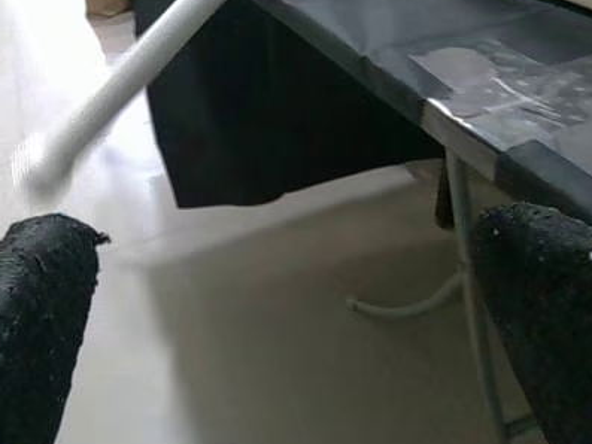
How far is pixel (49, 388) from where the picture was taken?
Estimated at 7.9 centimetres.
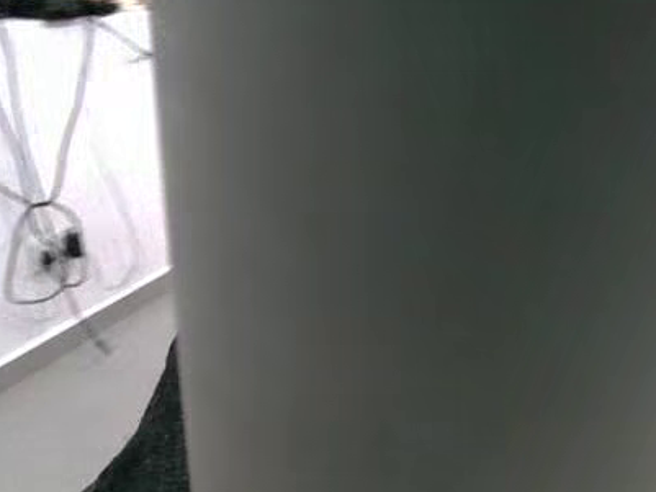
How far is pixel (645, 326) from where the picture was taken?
Estimated at 4.8 centimetres.
